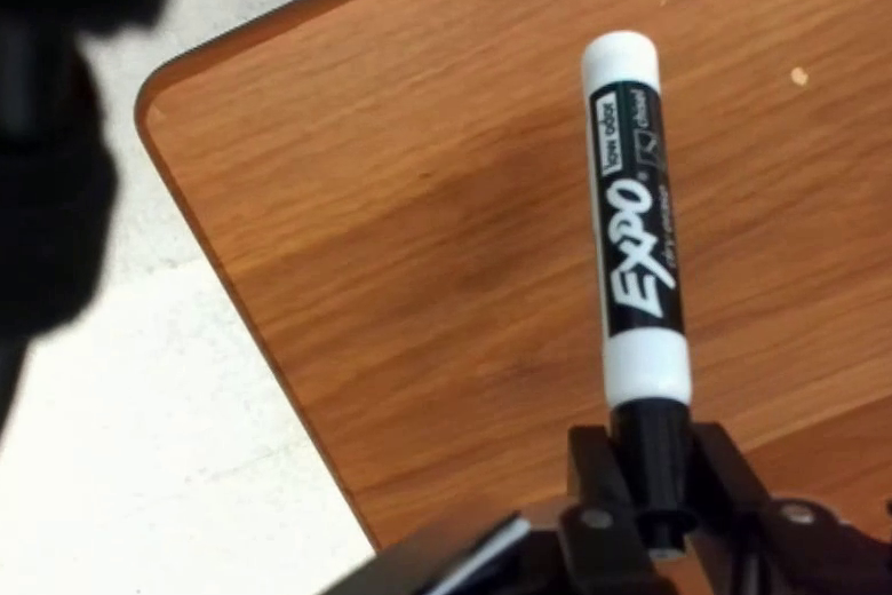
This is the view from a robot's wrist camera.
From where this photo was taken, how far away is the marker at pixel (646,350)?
It's about 160 millimetres away.

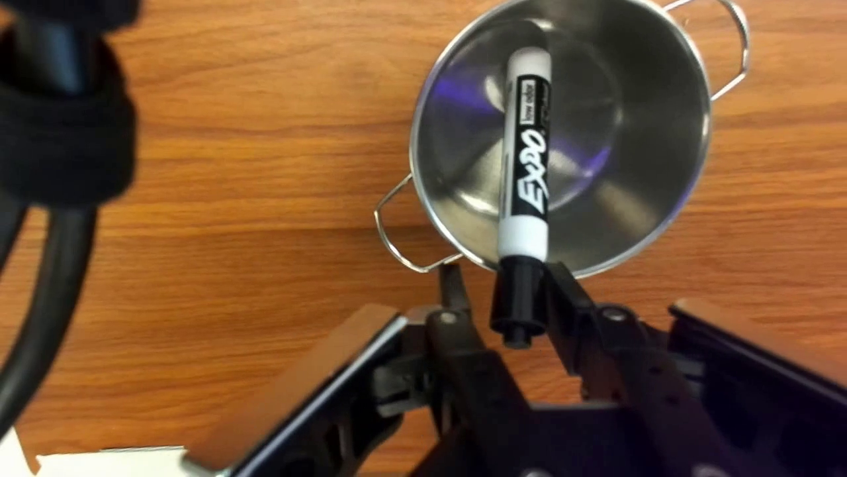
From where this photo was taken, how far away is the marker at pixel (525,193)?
It's about 161 millimetres away.

